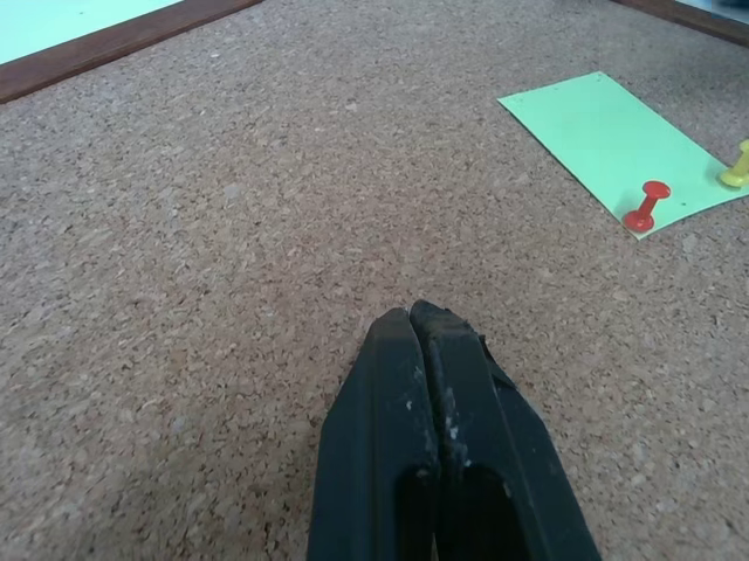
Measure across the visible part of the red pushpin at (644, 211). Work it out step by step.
Actual size: about 1.4 cm
Endpoints: (633, 230), (662, 183)
Size in pixels = sqrt((662 - 633)^2 + (230 - 183)^2) = 55 px
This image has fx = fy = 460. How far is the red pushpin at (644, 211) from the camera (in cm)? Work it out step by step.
Distance = focal length * actual size / size in pixels = 460 * 1.4 / 55 = 11.7 cm
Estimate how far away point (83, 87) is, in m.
0.153
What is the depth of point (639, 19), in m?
0.212
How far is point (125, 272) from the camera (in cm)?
11.1
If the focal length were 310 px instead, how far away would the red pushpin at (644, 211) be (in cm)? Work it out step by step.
Distance = focal length * actual size / size in pixels = 310 * 1.4 / 55 = 7.9 cm
